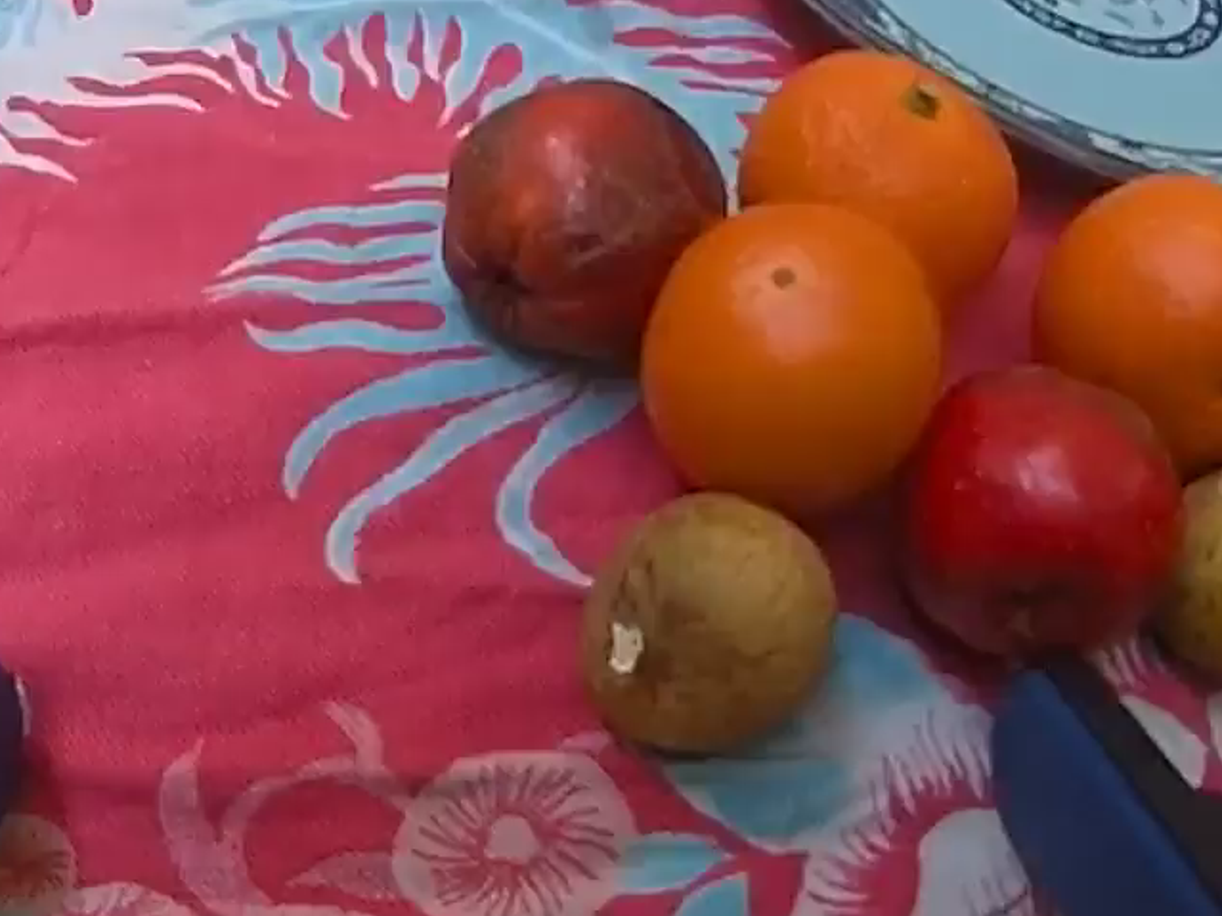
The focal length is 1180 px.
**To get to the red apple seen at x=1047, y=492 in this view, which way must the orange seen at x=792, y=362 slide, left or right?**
right

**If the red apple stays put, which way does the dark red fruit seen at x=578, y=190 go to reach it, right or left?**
right

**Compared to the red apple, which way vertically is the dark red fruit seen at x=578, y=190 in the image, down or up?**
up

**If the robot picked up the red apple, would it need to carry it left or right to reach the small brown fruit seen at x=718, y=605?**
left

